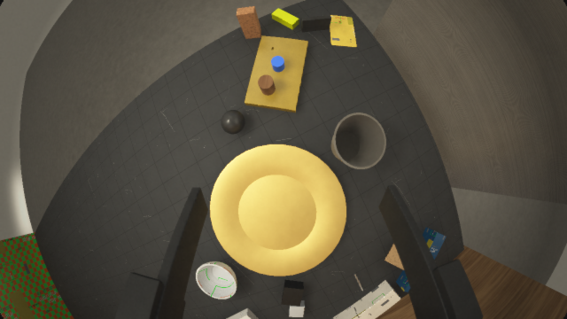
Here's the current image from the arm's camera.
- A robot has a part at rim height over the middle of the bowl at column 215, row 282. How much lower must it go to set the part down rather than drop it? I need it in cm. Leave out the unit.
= 4.0
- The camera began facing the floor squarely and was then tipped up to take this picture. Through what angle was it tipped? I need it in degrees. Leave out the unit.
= 4
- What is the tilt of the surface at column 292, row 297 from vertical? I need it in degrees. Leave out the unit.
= 90
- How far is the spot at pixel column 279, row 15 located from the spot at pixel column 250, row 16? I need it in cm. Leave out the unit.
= 8.5
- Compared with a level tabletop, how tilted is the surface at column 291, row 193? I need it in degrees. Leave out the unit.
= 0
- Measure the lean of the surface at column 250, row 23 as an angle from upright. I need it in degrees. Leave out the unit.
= 0
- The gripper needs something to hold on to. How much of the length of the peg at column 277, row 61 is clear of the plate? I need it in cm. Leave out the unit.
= 2.2
